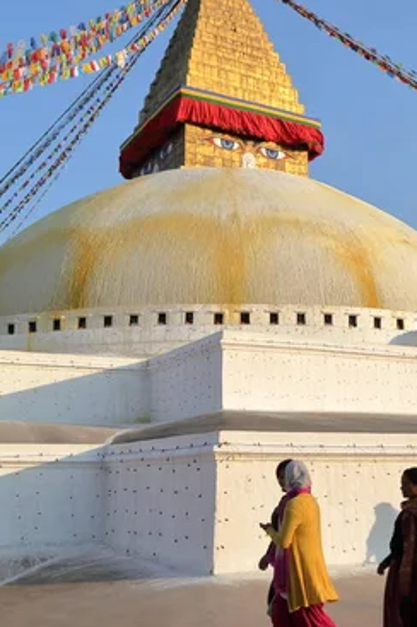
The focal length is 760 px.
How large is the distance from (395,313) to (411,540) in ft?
34.4

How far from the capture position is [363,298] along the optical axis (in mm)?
13790

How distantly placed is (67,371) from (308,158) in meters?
13.2

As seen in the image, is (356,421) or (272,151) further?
(272,151)

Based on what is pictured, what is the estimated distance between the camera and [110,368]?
12075mm

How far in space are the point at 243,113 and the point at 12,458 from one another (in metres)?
14.9

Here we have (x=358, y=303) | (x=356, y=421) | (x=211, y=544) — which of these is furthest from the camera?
(x=358, y=303)

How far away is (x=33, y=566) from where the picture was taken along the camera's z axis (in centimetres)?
740

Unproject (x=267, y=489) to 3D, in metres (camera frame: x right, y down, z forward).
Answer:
(0.53, 1.59, 6.88)

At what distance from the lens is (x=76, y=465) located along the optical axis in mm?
8828

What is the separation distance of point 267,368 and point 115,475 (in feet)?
10.6

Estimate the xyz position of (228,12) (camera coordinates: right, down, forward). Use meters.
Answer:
(0.62, -9.51, 23.97)

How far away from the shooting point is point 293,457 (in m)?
6.93

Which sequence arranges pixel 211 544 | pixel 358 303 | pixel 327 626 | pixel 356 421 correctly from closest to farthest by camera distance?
1. pixel 327 626
2. pixel 211 544
3. pixel 356 421
4. pixel 358 303

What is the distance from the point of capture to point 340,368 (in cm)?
1146

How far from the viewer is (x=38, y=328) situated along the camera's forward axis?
45.5 feet

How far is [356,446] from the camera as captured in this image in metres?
7.28

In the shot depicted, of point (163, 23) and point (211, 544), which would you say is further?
point (163, 23)

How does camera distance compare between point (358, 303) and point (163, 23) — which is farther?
point (163, 23)

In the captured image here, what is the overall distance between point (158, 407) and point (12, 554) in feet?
13.8

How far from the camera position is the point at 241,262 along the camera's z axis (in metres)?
13.8

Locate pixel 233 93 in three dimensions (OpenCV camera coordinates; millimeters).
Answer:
(719, -6376, 21921)

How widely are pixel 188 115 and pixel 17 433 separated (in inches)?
523
